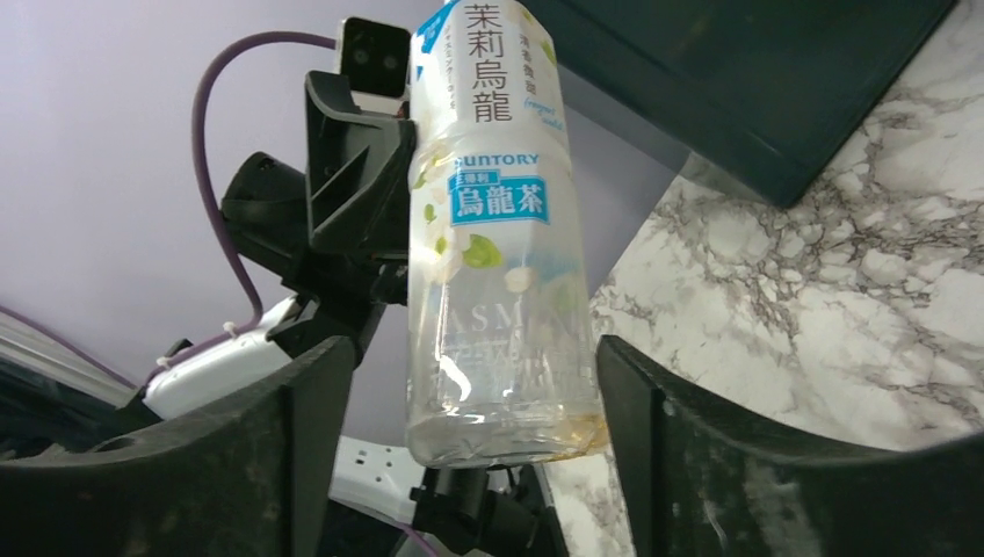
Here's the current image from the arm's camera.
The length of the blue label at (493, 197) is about 29 millimetres.
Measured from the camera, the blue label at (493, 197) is 153 millimetres away.
